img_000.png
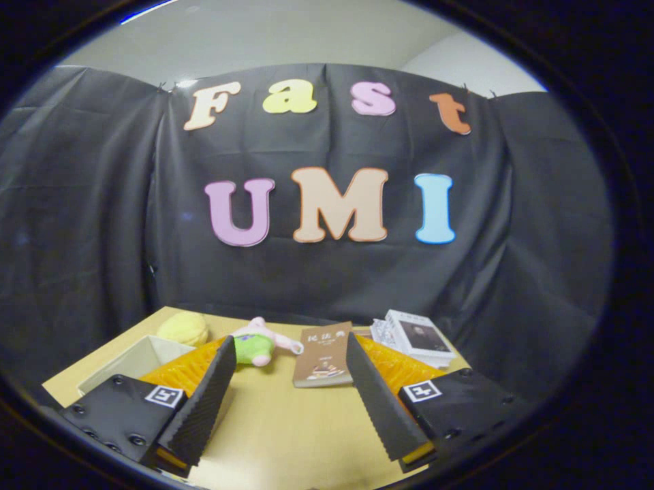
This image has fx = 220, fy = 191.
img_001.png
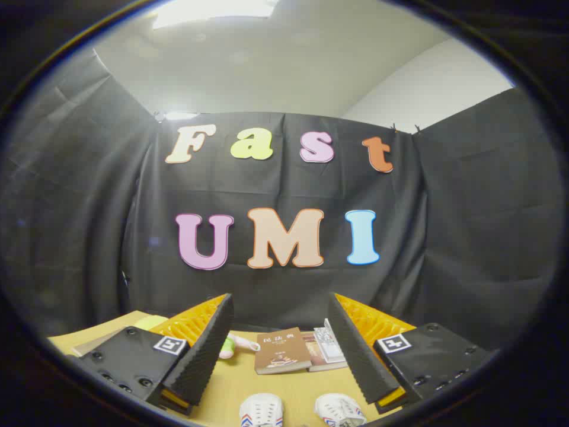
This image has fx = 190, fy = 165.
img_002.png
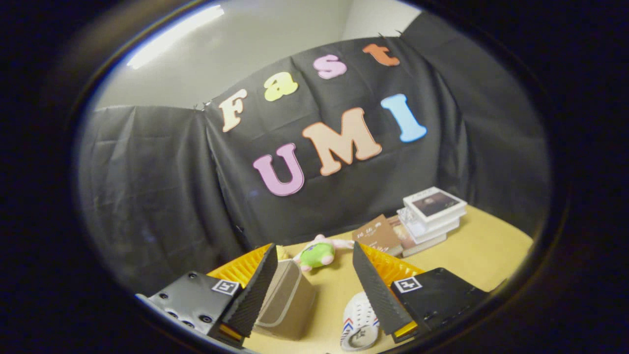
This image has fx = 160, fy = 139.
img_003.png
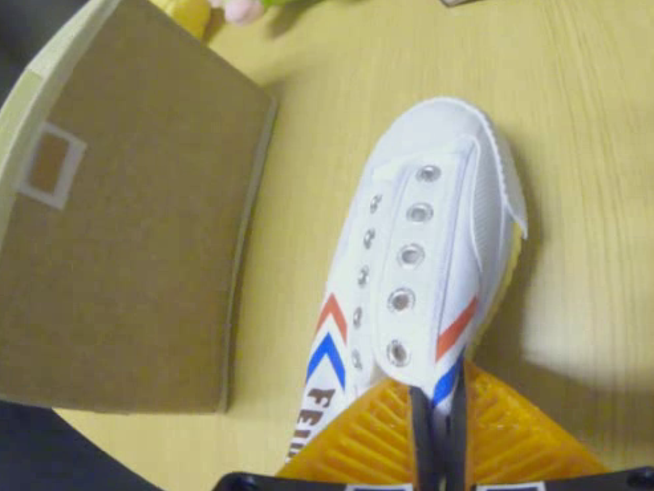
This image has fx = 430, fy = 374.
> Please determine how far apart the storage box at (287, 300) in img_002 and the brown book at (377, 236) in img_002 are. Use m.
0.407
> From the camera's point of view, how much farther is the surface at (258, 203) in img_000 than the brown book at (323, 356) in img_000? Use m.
0.343
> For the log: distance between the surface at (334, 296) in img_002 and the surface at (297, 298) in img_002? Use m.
0.138
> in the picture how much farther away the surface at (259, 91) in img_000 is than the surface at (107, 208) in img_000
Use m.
0.215
